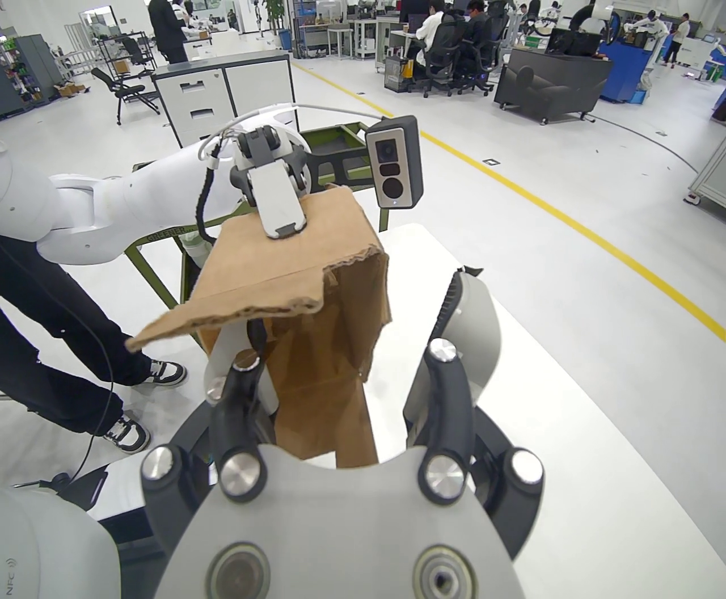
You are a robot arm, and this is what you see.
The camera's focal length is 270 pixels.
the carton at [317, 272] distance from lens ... 10.2cm
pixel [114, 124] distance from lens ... 338.6cm
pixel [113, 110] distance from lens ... 384.2cm
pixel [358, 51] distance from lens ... 491.8cm
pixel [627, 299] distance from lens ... 133.0cm
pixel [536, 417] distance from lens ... 43.7cm
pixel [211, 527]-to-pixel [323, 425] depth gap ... 9.0cm
